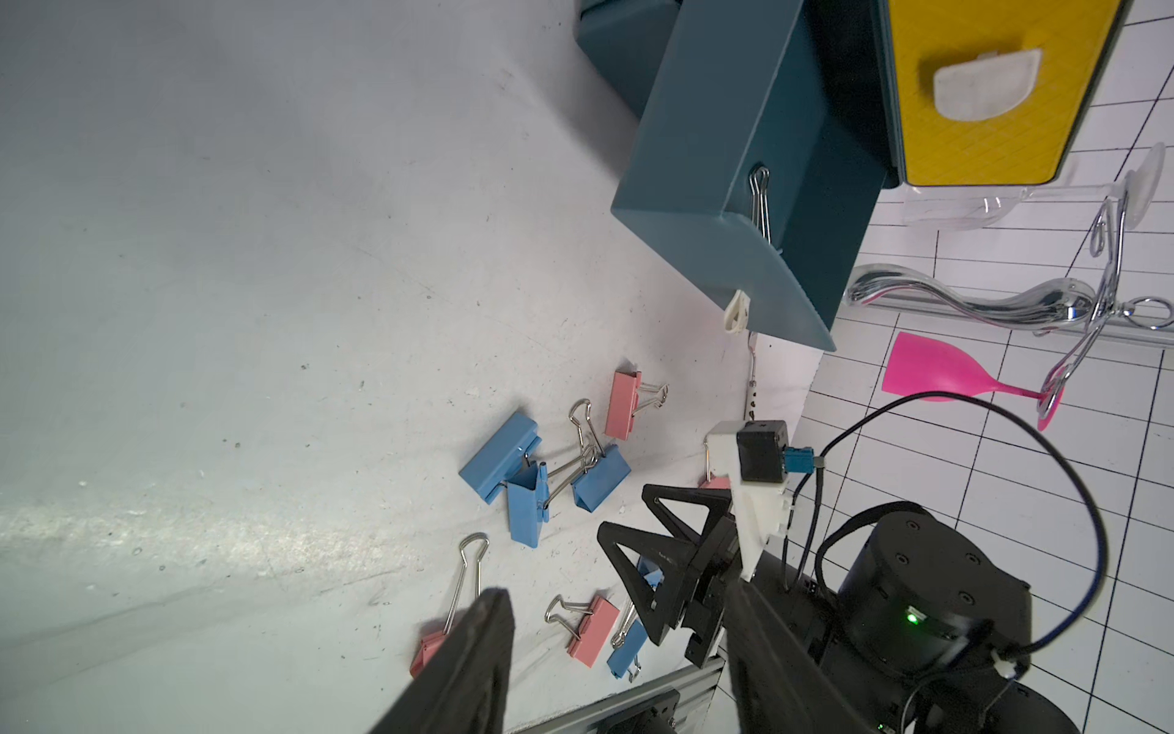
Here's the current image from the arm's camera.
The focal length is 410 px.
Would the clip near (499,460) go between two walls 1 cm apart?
No
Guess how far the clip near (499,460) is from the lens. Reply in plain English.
The camera is separated from the clip near (499,460) by 251 mm.
